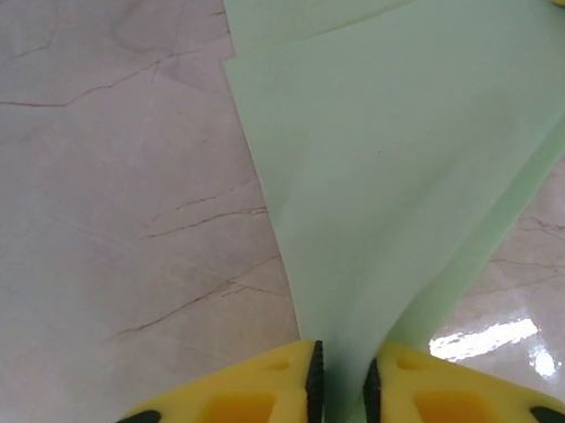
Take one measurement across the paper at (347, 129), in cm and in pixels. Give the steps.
Physical size ≈ 7.0 cm
Edges: (246, 54), (499, 241)
Size in pixels = √((499 − 246)² + (241 − 54)²) = 315 px
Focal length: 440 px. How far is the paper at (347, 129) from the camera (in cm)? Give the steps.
Depth = focal length × physical size / size in pixels = 440 × 7.0 / 315 = 9.8 cm
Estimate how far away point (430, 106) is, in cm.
9.6
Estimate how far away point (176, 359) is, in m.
0.096
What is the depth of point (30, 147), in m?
0.090
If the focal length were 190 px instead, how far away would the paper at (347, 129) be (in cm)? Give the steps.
Depth = focal length × physical size / size in pixels = 190 × 7.0 / 315 = 4.2 cm
